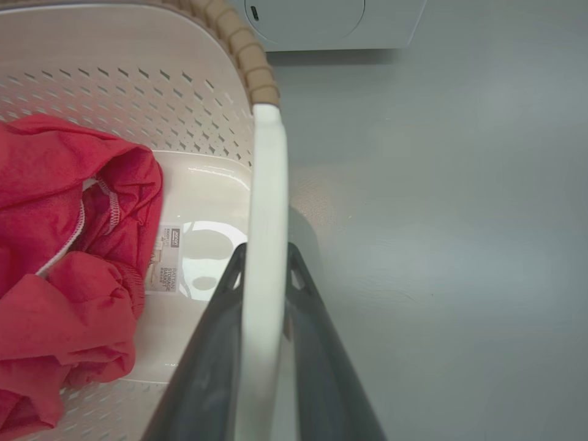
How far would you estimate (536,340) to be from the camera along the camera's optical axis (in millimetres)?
211

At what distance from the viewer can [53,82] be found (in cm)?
17.4

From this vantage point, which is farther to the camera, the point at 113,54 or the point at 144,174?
the point at 144,174

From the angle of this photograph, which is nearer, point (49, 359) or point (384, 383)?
point (49, 359)

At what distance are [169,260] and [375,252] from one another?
0.155 metres

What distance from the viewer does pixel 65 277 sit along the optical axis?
6.43 inches

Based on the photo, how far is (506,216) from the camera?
228mm

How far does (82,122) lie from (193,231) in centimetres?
10.0

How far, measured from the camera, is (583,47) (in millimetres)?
240

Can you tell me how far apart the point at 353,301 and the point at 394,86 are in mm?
177

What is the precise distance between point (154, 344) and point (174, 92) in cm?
16.8

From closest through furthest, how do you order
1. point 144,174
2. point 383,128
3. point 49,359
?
point 49,359 < point 144,174 < point 383,128

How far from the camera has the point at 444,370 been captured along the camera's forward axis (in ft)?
0.703

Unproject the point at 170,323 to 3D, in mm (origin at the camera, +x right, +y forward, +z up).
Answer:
(-89, 207, -74)

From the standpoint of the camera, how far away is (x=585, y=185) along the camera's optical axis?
225 mm

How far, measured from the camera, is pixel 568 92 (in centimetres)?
23.7

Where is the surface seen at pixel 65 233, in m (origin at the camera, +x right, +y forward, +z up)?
(-0.139, 0.175, -0.008)

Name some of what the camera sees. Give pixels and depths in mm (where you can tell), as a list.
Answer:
- washing machine (327, 24)
- garment (9, 202): 165 mm
- label (165, 260): 215 mm
